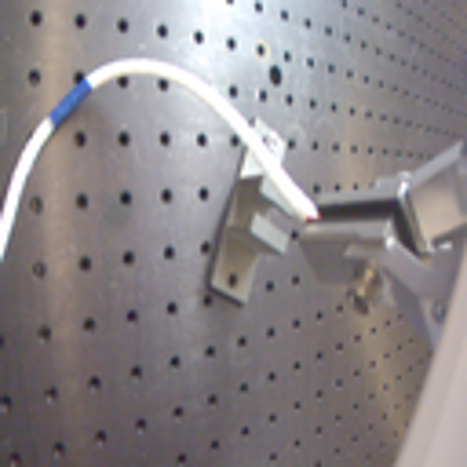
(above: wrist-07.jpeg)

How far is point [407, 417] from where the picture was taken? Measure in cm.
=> 38.7
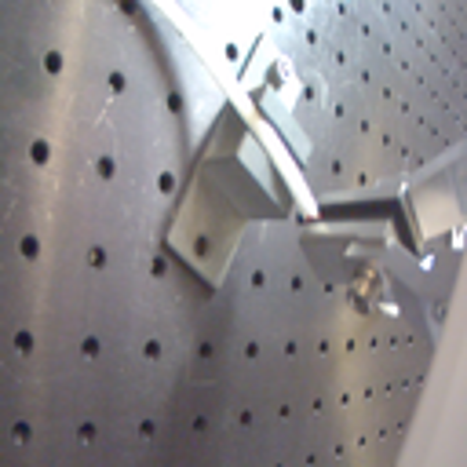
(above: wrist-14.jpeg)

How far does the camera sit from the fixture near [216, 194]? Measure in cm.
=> 15.7
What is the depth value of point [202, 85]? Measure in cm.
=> 15.5
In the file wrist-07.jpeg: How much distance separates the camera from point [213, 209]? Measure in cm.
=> 23.5
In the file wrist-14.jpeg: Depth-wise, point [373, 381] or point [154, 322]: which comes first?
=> point [154, 322]
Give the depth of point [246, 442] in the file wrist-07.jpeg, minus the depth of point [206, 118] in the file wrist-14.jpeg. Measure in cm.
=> 9.7
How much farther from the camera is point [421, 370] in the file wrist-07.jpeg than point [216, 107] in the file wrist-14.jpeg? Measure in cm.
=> 24.0
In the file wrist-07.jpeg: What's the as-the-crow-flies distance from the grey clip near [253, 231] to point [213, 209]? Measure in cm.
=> 3.1
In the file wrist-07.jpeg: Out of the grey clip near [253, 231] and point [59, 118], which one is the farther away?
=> grey clip near [253, 231]
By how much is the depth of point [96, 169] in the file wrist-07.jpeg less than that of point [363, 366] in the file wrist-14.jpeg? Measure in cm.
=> 3.2
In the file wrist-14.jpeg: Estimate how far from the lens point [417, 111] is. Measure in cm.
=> 26.2
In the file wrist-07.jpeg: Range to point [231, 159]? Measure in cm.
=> 24.2
